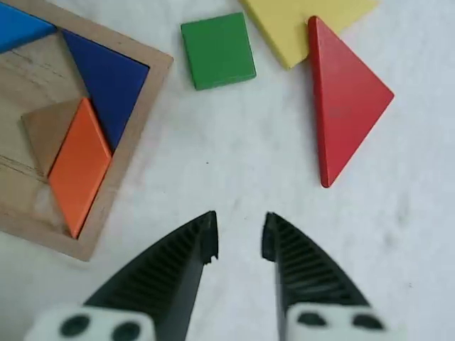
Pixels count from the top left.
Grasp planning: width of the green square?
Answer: 1.4 inches
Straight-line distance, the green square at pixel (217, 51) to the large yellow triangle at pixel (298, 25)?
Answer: 1.9 inches
